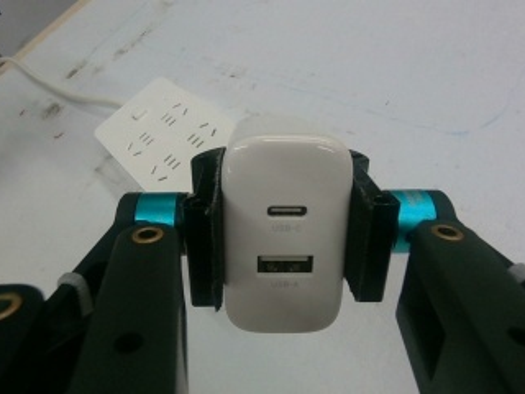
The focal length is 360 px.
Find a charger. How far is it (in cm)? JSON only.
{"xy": [289, 232], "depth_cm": 9.6}
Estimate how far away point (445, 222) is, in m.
0.080
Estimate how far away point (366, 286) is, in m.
0.092
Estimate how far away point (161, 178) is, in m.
0.269
